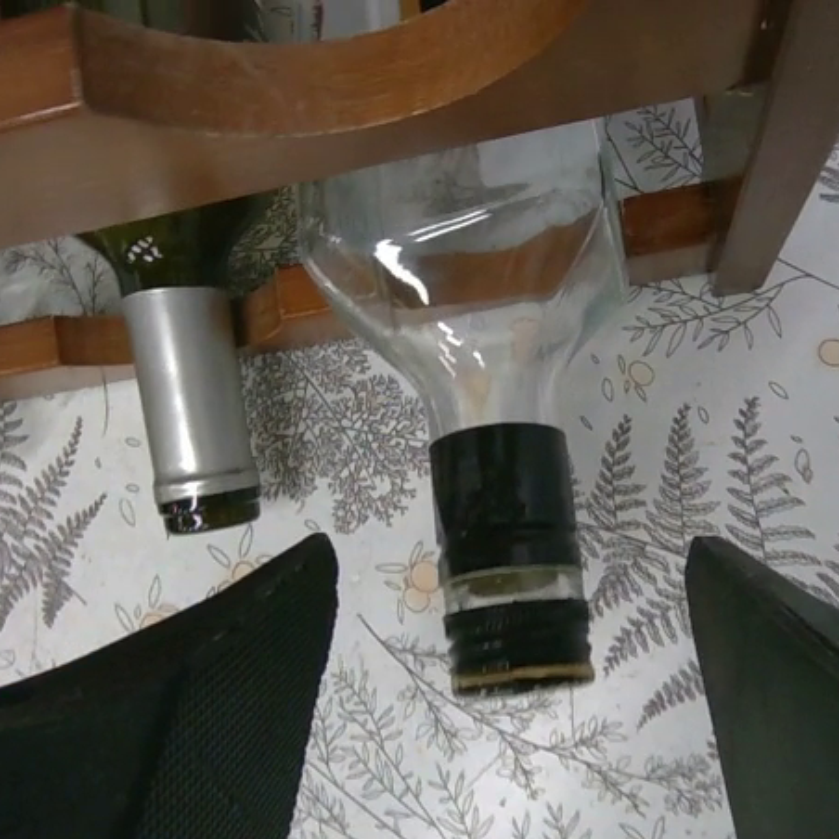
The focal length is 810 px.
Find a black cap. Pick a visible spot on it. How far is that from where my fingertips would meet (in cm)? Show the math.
Where the fingertips would meet: at (513, 553), depth ~ 14.9 cm
Black cap: at (229, 509), depth ~ 22.6 cm
Ahead = object depth - fingertip depth = 22.6 - 14.9 = 7.7 cm
Right of the fingertips ~ -8.1 cm
Down from the fingertips ~ -0.3 cm
Straight-line distance = sqrt(ahead**2 + right**2 + down**2) = sqrt(7.7**2 + (-8.1)**2 + (-0.3)**2) = 11.2 cm
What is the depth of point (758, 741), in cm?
11.1
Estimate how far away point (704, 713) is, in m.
0.234
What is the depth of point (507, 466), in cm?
15.8
